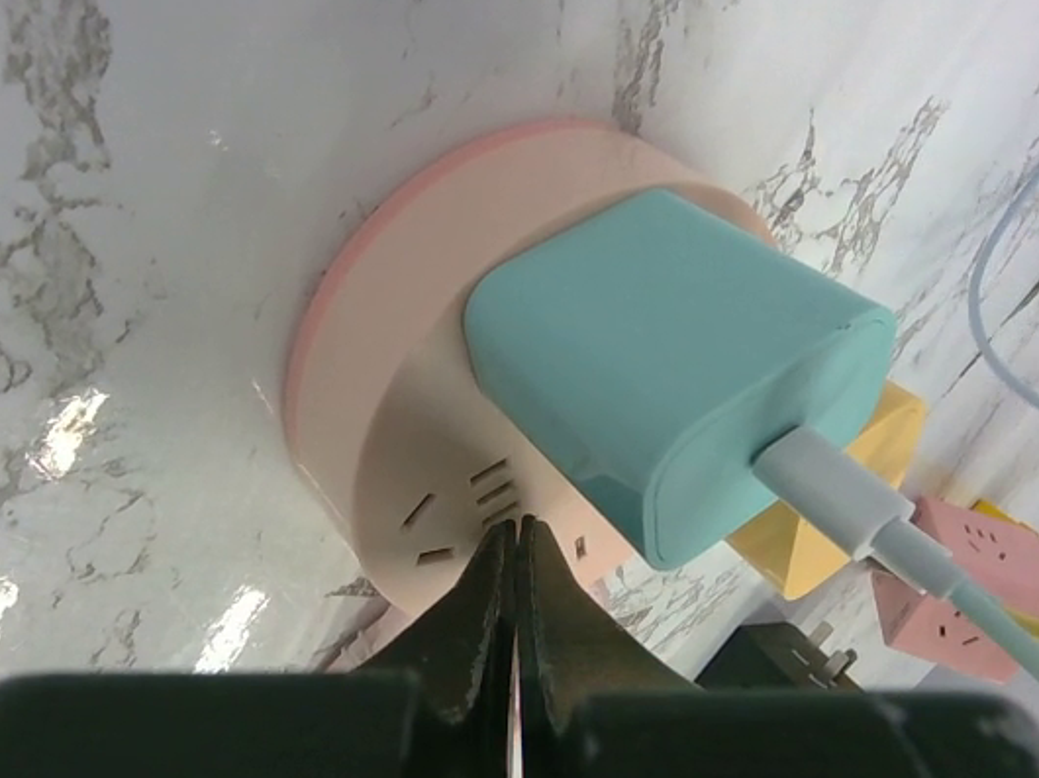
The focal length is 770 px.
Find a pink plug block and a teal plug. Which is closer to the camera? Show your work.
Pink plug block: at (1004, 555), depth ≈ 37.1 cm
Teal plug: at (651, 341), depth ≈ 9.5 cm
Comparison: 9.5 < 37.1
Closer to the camera: teal plug
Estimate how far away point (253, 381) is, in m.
0.134
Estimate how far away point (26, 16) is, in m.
0.088
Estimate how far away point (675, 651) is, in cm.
32.7
